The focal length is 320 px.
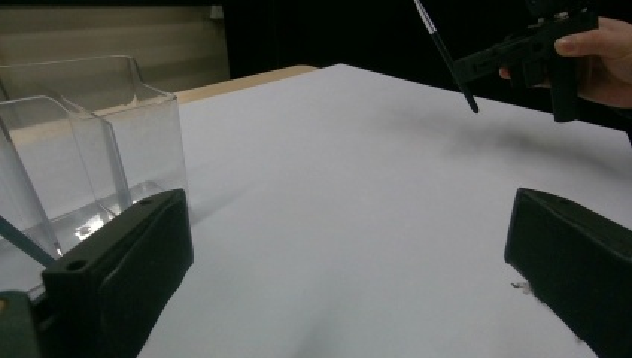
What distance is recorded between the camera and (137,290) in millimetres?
65

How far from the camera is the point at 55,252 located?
17.4cm

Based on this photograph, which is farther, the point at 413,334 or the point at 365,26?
the point at 365,26

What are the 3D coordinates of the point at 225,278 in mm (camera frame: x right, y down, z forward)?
(-55, 60, 195)

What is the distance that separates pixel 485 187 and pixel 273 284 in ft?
0.761

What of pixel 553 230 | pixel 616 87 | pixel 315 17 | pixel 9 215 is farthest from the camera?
pixel 315 17

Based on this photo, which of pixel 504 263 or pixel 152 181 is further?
pixel 504 263

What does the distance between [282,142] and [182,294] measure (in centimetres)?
20.7

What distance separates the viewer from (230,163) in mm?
309

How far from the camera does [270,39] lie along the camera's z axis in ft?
4.935

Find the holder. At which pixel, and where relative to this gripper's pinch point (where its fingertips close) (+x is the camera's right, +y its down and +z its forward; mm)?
(81, 142), offset (-129, -26, 49)

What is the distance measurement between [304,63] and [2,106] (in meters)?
1.490

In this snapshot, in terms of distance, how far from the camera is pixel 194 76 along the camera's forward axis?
1783 millimetres

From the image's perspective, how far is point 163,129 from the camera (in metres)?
0.199

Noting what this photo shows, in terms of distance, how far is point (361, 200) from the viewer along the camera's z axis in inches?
10.86

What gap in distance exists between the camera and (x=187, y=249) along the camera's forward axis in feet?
0.281

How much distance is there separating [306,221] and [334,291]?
0.066 meters

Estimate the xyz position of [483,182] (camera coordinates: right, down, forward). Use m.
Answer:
(0.167, 0.004, 0.322)
